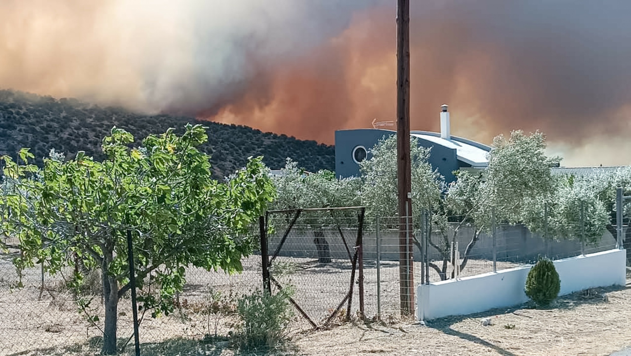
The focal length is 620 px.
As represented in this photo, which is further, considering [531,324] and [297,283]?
[297,283]

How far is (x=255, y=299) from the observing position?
9234 millimetres

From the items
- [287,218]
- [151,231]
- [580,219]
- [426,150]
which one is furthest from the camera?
[287,218]

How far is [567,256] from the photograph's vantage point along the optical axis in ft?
70.0

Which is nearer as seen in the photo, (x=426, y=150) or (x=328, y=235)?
(x=426, y=150)

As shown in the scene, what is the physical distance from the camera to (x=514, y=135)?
54.1ft

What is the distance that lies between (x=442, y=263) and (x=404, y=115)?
10.6m

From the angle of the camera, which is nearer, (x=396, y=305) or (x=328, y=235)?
(x=396, y=305)

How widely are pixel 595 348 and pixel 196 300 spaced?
8612 mm

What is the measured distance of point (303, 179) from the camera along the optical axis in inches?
1083

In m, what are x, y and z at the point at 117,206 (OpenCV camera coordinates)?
(-2.54, 0.37, 7.89)

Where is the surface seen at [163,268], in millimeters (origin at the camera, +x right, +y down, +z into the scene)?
(-4815, 2866, 19469)

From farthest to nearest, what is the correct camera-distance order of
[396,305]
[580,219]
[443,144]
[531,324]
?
[443,144], [580,219], [396,305], [531,324]

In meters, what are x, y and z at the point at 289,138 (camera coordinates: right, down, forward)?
(-2.36, -3.52, 55.44)

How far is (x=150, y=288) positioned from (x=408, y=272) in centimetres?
635

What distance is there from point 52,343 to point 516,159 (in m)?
11.7

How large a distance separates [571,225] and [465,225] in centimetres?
491

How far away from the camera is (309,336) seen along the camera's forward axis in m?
9.97

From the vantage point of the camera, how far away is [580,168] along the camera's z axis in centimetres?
3959

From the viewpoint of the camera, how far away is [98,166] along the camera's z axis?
8.02 metres

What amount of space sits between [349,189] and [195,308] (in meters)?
15.9

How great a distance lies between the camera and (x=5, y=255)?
895cm

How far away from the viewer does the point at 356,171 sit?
113 ft
